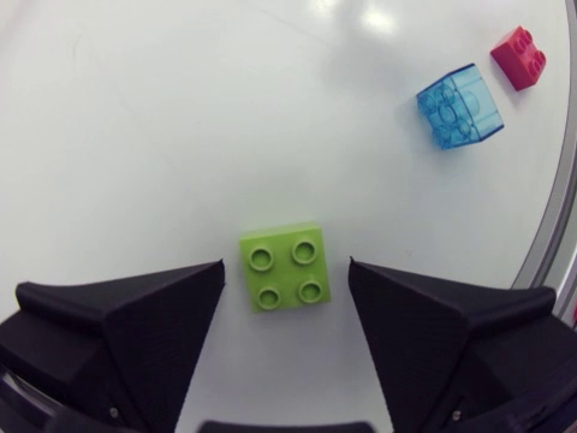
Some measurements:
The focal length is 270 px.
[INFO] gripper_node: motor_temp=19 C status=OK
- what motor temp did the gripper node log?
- The gripper node logged a motor temp of 19 C.
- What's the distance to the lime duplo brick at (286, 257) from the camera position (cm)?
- 10.2 cm
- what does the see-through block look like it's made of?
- It looks like it's made of transparent plastic.
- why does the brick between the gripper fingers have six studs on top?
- It doesn't, the brick between the fingers has four studs on top.
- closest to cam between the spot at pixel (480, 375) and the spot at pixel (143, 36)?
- The spot at pixel (480, 375)
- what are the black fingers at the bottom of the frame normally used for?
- They're normally used for gripping and picking up objects.
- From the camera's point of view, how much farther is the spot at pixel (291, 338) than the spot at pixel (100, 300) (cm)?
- 8.2 cm
